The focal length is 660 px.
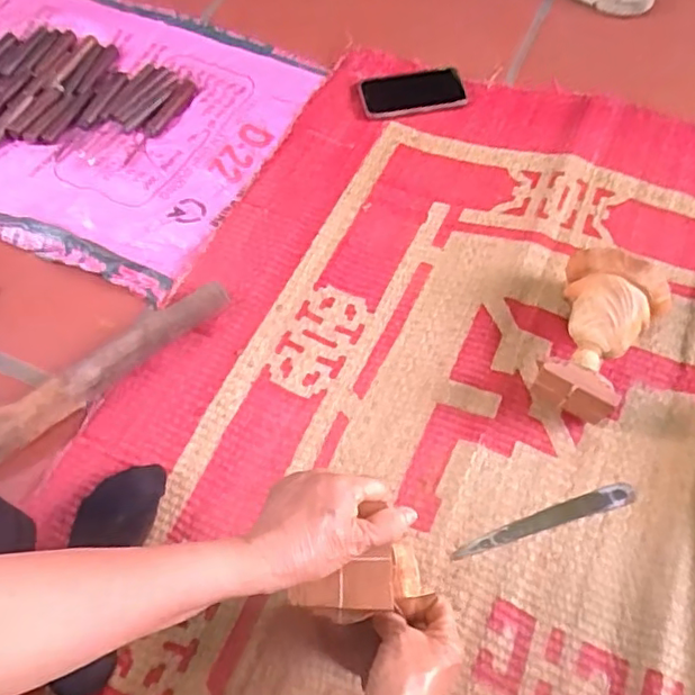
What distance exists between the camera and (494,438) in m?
0.698

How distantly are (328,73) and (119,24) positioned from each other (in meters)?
0.343

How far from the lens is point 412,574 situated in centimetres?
62.9

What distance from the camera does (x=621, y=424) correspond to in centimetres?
70.2

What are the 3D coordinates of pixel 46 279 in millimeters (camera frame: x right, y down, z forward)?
(-375, -85, 821)

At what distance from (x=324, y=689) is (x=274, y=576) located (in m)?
0.220

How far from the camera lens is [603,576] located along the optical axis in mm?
627

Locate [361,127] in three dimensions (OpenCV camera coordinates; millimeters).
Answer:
(20, -306, 922)

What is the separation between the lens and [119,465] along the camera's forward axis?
70.5cm

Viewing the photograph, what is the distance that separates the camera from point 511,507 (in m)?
0.665

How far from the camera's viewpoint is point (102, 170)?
34.92 inches

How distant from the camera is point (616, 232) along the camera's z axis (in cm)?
82.3

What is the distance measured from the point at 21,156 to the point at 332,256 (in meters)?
0.466

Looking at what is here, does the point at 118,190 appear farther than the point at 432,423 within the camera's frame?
Yes

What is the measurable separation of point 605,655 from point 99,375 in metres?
0.576

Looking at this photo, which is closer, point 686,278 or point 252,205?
point 686,278

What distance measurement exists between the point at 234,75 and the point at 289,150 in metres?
0.173

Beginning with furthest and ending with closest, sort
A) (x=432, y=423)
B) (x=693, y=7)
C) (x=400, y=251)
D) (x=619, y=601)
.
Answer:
(x=693, y=7), (x=400, y=251), (x=432, y=423), (x=619, y=601)

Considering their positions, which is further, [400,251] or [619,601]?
[400,251]

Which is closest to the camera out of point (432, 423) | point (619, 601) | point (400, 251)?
point (619, 601)

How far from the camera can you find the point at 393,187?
864mm

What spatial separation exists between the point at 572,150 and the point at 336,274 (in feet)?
1.221

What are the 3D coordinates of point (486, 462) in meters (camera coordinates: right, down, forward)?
(0.145, 0.121, 0.685)
